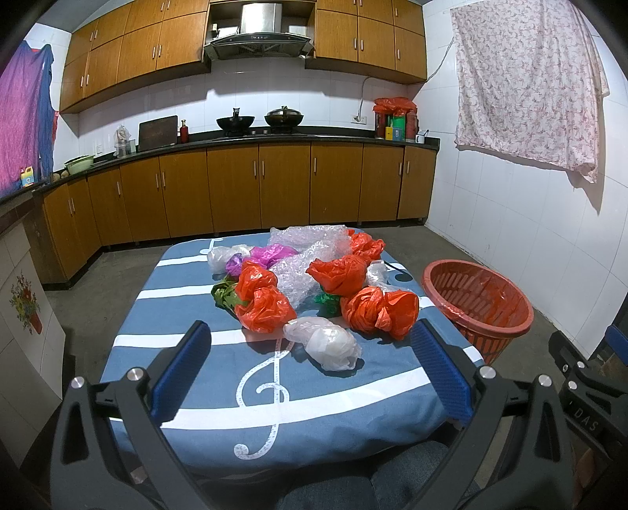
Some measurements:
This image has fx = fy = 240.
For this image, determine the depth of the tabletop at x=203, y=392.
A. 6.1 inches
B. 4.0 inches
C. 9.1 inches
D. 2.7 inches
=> C
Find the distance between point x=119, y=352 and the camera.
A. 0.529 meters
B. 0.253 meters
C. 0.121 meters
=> B
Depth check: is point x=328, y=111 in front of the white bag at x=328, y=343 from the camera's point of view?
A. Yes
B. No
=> B
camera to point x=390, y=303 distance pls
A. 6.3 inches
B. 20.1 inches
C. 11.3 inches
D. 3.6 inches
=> C
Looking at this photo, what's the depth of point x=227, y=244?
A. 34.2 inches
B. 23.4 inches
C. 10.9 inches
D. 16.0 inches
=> B
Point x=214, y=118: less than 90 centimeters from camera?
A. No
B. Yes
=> A
